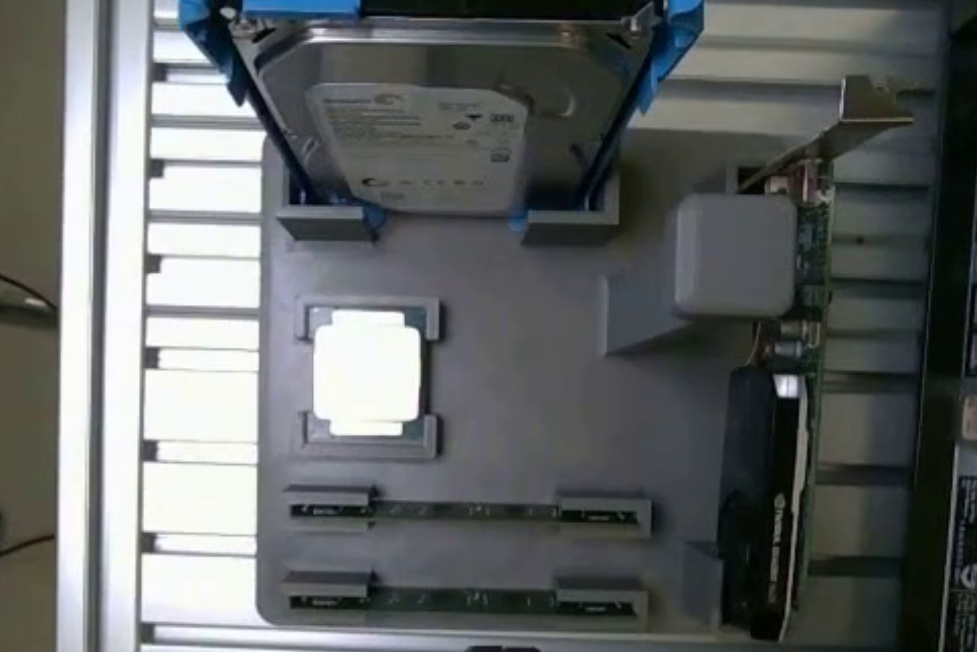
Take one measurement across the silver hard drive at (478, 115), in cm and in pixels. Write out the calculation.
Physical size ≈ 9.7 cm
Edge pixels: (277, 118), (614, 113)
Size in the image = √((614 − 277)² + (118 − 113)²) = 337 px
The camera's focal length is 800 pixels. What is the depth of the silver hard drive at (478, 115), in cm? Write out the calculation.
Depth = focal length × physical size / size in the image = 800 × 9.7 / 337 = 23.0 cm
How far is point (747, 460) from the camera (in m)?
0.280
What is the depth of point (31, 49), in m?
1.156
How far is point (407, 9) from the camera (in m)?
0.181
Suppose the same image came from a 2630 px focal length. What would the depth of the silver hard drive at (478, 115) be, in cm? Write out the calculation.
Depth = focal length × physical size / size in the image = 2630 × 9.7 / 337 = 75.7 cm
